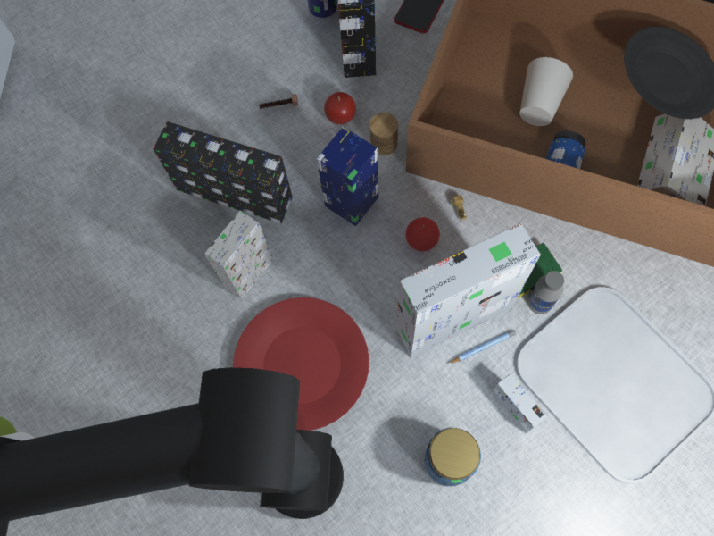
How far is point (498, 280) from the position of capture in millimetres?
1087

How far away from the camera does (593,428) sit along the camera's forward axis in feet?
4.051

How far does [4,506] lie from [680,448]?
986 millimetres

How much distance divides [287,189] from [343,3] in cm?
33.5

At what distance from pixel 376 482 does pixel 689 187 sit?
2.382 ft

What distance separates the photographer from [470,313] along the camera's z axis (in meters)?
1.195

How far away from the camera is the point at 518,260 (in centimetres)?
106.5

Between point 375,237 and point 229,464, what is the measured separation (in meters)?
0.734

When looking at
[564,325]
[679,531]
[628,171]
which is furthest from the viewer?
[628,171]

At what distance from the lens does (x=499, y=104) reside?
4.758 feet

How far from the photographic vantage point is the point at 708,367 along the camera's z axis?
1.266m

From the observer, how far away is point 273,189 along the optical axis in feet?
4.155

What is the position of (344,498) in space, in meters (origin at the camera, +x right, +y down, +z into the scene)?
(-0.021, 0.370, 1.214)

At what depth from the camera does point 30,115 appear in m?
1.482

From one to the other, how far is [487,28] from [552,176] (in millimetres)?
432

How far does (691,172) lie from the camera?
129.4 centimetres

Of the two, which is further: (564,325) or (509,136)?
(509,136)

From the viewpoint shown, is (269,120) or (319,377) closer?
(319,377)

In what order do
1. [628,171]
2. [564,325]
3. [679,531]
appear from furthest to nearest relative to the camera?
[628,171]
[564,325]
[679,531]

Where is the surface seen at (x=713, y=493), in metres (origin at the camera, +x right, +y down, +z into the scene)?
(0.565, 0.357, 1.197)

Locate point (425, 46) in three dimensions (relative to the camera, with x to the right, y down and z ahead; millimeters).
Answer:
(136, -443, 1506)

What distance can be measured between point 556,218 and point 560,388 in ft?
1.019

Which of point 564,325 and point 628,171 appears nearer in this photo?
point 564,325
